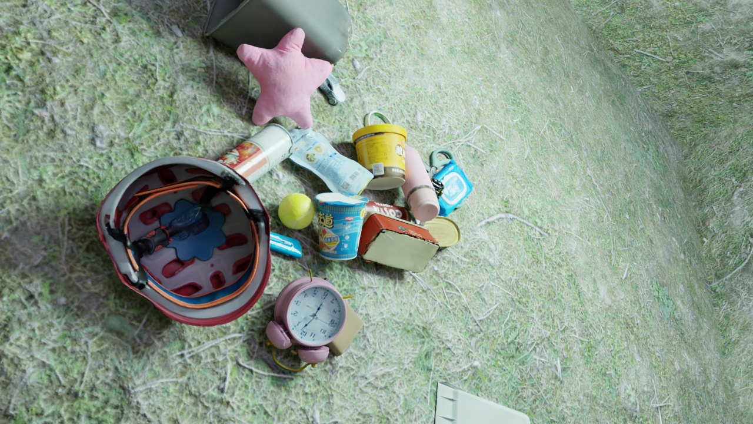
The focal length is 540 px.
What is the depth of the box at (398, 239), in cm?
108.8
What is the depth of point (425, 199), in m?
1.220
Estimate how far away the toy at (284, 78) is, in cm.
101.4
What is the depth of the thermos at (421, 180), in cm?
119.0
